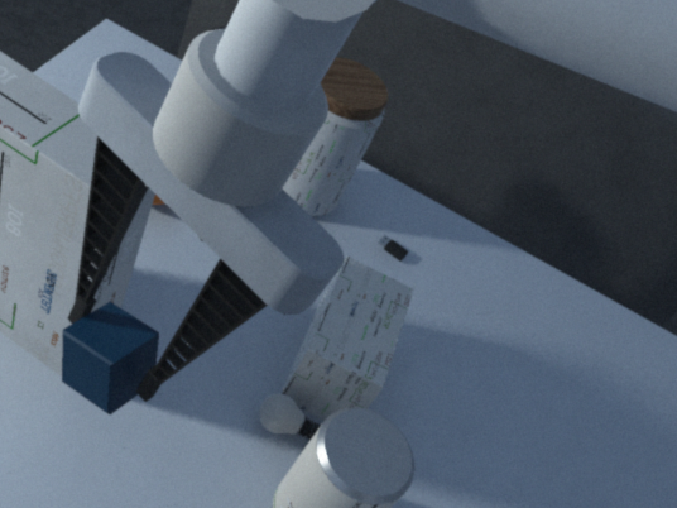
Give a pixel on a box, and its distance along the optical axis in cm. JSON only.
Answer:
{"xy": [6, 196], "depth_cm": 55.2}

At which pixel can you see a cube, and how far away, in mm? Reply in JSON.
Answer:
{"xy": [107, 356], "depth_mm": 418}

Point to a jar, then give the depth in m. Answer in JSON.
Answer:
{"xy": [339, 137], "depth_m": 0.795}

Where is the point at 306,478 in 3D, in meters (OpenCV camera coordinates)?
(-0.023, 0.159, 0.589)

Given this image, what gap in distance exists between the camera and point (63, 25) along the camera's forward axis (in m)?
2.053

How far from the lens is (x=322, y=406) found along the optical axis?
2.326 feet

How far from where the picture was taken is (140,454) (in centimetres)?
63.8

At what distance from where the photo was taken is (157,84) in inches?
14.11

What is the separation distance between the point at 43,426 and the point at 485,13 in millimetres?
501

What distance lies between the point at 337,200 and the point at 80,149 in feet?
1.285

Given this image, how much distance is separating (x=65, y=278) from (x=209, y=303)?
0.780ft

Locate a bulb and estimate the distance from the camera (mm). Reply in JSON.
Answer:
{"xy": [286, 417], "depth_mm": 675}

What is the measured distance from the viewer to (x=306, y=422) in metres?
0.686

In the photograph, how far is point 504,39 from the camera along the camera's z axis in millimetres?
260

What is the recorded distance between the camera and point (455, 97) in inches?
48.22

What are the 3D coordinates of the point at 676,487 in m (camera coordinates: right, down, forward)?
(0.323, 0.223, 0.824)

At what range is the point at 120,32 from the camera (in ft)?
3.179
